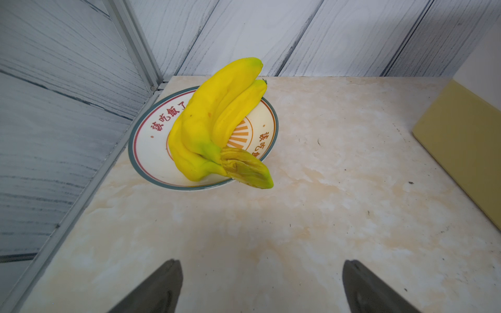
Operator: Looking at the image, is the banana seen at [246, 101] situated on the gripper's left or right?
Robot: left
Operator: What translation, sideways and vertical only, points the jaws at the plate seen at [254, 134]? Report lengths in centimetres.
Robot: left by 0.2; up by 1.3
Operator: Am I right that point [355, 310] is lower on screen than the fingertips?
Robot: yes
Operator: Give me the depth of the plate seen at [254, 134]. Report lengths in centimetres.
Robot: 25.0
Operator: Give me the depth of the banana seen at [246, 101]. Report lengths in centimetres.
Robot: 24.5
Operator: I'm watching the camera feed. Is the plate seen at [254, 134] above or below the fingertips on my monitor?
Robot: above
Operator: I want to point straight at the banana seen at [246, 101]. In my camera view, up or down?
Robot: up
